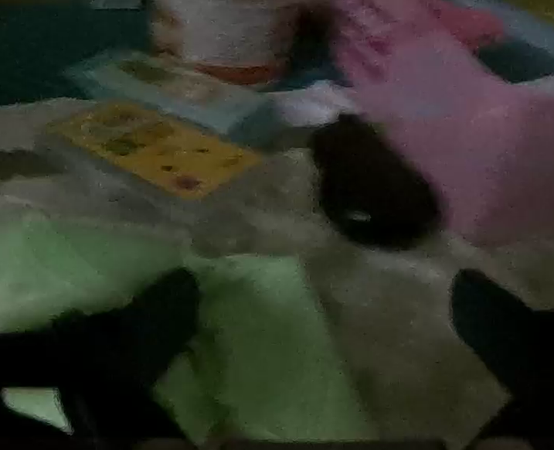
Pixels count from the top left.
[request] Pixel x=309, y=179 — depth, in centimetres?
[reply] 23 centimetres
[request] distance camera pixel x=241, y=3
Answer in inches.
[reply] 10 inches
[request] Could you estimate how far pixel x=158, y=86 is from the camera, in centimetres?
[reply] 26 centimetres
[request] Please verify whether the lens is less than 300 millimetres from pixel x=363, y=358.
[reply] Yes
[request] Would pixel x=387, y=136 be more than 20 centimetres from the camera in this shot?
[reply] Yes
